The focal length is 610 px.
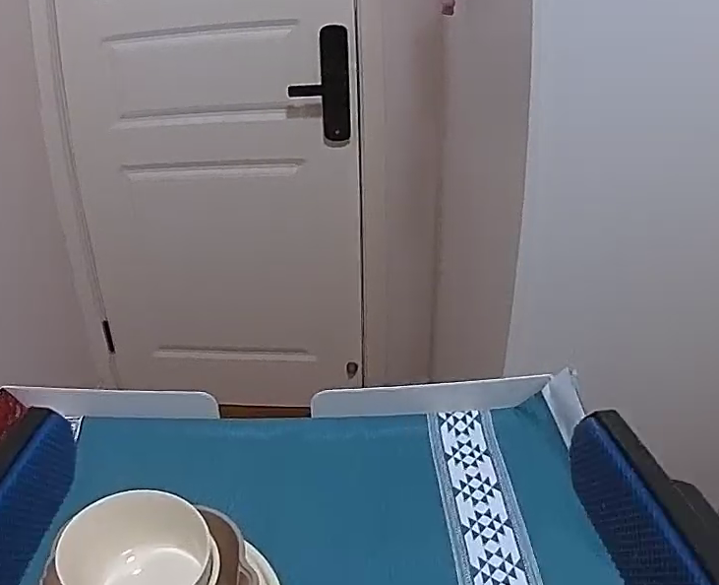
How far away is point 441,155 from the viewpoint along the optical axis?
148.6 cm

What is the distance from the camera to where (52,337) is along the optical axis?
1533 millimetres

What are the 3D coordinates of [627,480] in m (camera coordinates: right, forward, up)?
(0.049, 0.099, -0.034)

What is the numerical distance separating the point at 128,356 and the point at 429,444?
55.52 inches

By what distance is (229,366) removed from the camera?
5.960ft

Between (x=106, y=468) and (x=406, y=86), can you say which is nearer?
(x=106, y=468)

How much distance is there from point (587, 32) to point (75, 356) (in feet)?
5.26

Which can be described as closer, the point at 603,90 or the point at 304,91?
the point at 603,90

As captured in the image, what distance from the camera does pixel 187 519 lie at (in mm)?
461

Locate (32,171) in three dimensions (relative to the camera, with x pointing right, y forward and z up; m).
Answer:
(-0.851, 1.393, 0.305)

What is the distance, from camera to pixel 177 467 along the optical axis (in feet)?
1.98

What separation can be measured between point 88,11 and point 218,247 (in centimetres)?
73.5

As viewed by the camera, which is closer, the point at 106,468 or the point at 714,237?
the point at 106,468

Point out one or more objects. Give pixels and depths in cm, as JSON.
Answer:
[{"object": "bowl", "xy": [135, 562], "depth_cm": 46.8}, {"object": "cloth", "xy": [346, 519], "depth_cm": 55.4}]

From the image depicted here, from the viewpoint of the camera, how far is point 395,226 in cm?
158.7

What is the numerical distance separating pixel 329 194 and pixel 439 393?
0.96 m

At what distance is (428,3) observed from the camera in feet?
4.30

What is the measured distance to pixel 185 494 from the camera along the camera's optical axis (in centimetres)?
57.3
